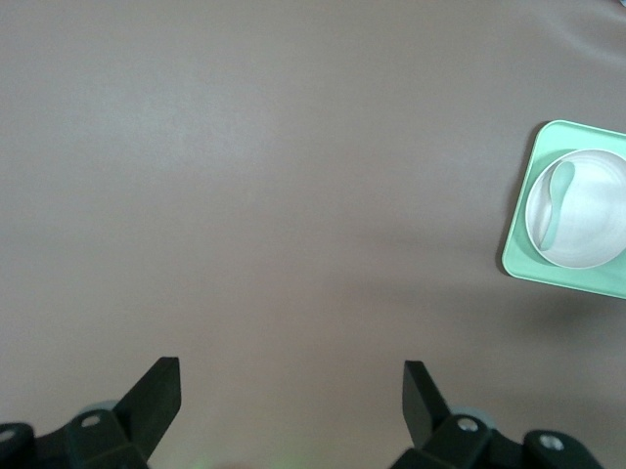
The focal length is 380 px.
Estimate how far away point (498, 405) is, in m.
0.688
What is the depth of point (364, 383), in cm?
67.3
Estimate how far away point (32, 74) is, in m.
0.580
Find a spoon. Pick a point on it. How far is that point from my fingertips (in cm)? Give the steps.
Where the fingertips would meet: pixel (292, 381), depth ≈ 16.4 cm
Spoon: pixel (561, 178), depth ≈ 62.6 cm
Ahead = object depth - fingertip depth = 62.6 - 16.4 = 46.2 cm
Right of the fingertips ≈ 42.0 cm
Down from the fingertips ≈ -16.3 cm
Distance = √(ahead² + right² + down²) = √(46.2² + 42.0² + (-16.3)²) = 64.5 cm
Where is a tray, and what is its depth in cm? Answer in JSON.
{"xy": [559, 137], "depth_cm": 62.0}
